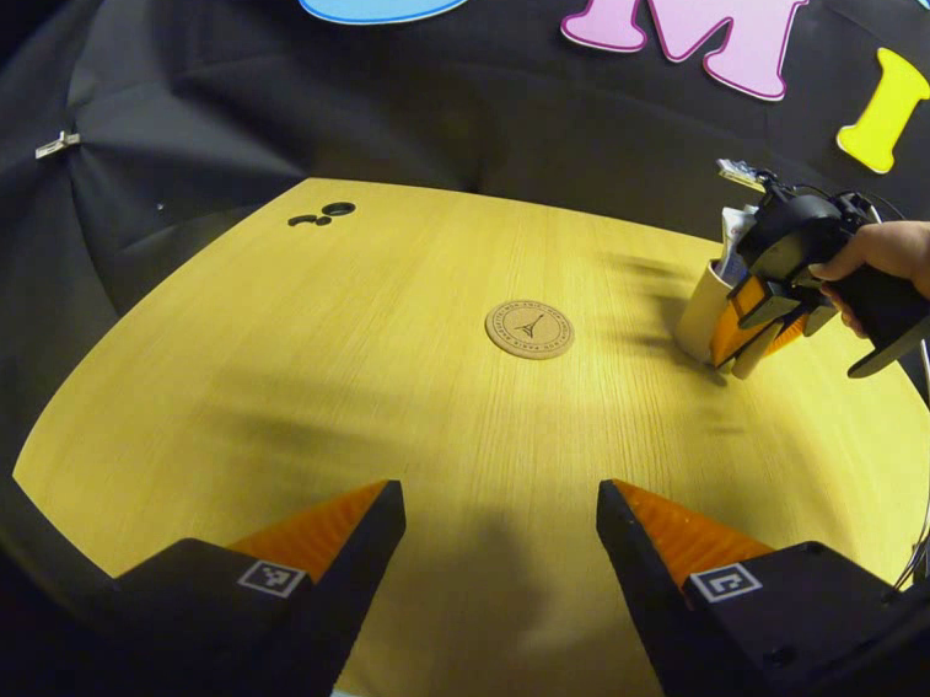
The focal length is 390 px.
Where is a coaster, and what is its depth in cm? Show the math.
Pixel: (526, 326)
Edges: (487, 315), (570, 343)
Apparent size = √((570 − 487)² + (343 − 315)²) = 88 px
Actual size ≈ 8.9 cm
Distance = focal length × actual size ÷ apparent size = 390 × 8.9 ÷ 88 = 39.4 cm
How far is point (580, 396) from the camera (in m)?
0.329
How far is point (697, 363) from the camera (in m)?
0.381
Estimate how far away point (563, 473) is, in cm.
26.5
